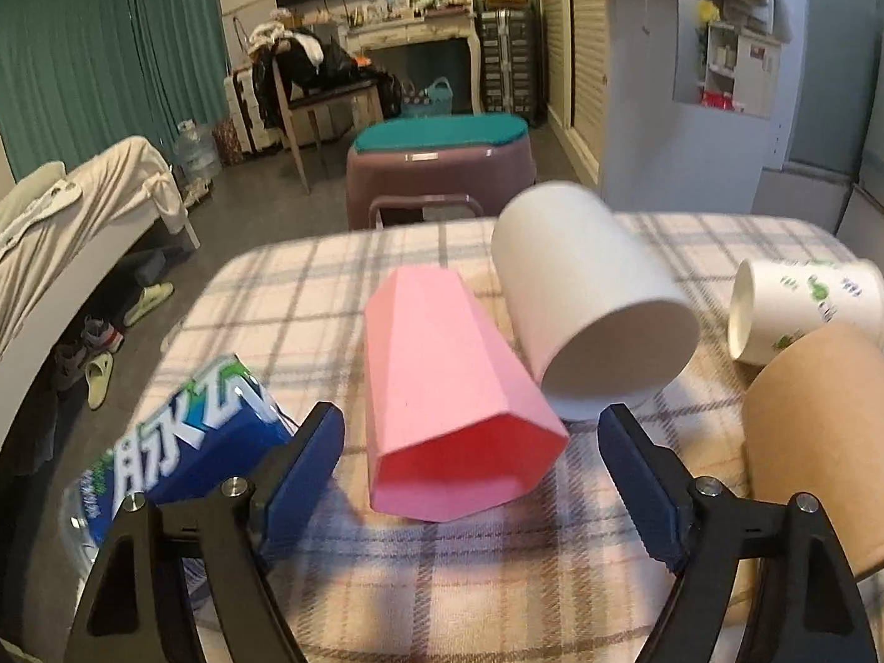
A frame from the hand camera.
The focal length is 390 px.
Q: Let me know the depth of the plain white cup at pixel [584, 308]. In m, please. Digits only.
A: 0.122
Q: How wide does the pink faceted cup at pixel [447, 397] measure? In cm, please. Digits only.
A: 5.4
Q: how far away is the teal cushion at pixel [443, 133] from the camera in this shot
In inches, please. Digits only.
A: 24.1
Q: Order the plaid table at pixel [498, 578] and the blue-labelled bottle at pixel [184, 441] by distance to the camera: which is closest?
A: blue-labelled bottle
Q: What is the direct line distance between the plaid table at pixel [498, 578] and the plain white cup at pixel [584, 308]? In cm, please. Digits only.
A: 10.2
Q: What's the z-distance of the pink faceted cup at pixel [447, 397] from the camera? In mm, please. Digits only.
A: 106
